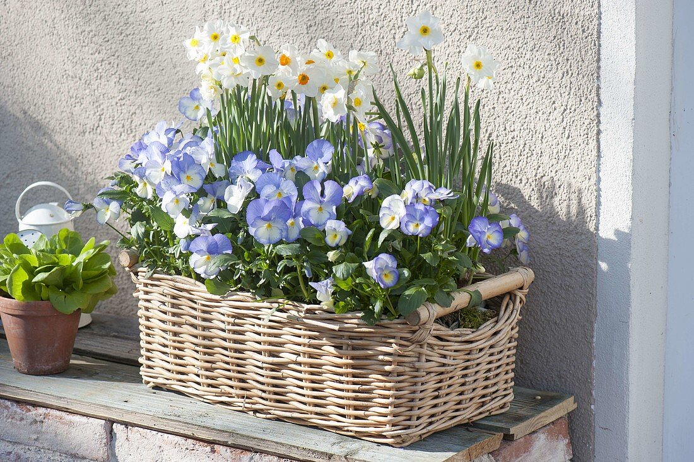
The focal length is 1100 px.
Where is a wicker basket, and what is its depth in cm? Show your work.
Pixel: (330, 358)
Edges: (141, 342), (513, 375)
Span in pixels = sqrt((513 - 141)^2 + (375 - 342)^2) = 373 px
True span ≈ 36.2 cm
Distance = focal length * true span / span in pixels = 1100 * 36.2 / 373 = 106.8 cm
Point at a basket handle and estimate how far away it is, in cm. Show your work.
Pixel: (465, 297)
Edges: (407, 321), (533, 272)
Span in pixels = sqrt((533 - 407)^2 + (321 - 272)^2) = 135 px
True span ≈ 13.2 cm
Distance = focal length * true span / span in pixels = 1100 * 13.2 / 135 = 107.6 cm
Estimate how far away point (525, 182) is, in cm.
118.5
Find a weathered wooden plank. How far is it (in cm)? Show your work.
Pixel: (528, 413)
Edges: (472, 426), (573, 397)
Span in pixels = sqrt((573 - 472)^2 + (426 - 397)^2) = 105 px
True span ≈ 10.6 cm
Distance = focal length * true span / span in pixels = 1100 * 10.6 / 105 = 111.0 cm
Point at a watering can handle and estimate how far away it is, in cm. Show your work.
Pixel: (35, 186)
Edges: (14, 206), (60, 185)
Span in pixels = sqrt((60 - 14)^2 + (206 - 185)^2) = 51 px
True span ≈ 6.3 cm
Distance = focal length * true span / span in pixels = 1100 * 6.3 / 51 = 135.9 cm
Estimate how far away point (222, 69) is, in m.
1.082
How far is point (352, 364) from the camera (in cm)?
102.6
